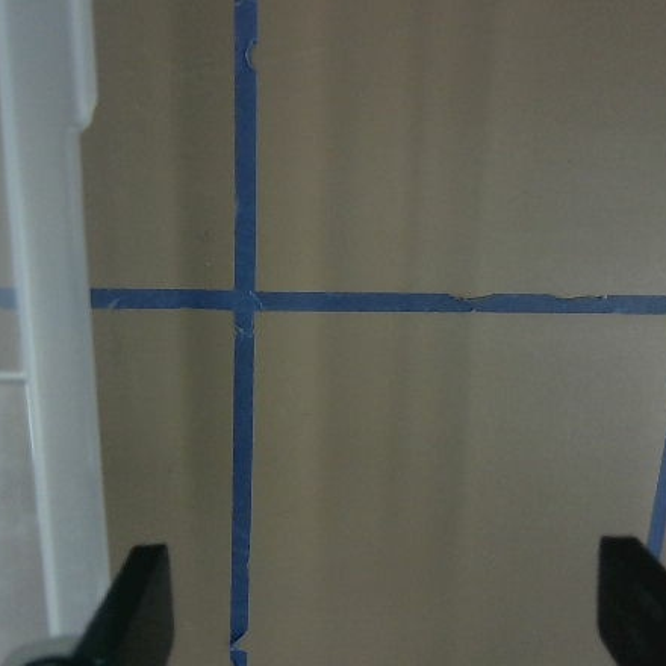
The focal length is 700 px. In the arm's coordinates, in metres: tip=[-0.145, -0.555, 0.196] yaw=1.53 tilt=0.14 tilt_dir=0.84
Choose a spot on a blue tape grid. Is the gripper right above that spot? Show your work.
Blue tape grid: at (242, 301)
Going straight down, the gripper lands at: (309, 339)
Offset right in the image ≈ -0.033 m
Offset up in the image ≈ 0.021 m
Image right, in the arm's axes = (cos(yaw), sin(yaw)) = (cos(1.53), sin(1.53)) = (0.041, 0.999)
Image up, in the arm's axes = (-sin(yaw), cos(yaw)) = (-0.999, 0.041)
Move = offset right × image right + offset up × image up = -0.033 × (0.041, 0.999) + 0.021 × (-0.999, 0.041) = (-0.022, -0.032) m
New position = tip + move = (-0.145, -0.555) + (-0.022, -0.032) = (-0.167, -0.587) m
Length of the move = √((-0.022)² + (-0.032)²) = 0.039 m
Lined up (within 0.02 m)? 0.039 ≥ 0.02, so no
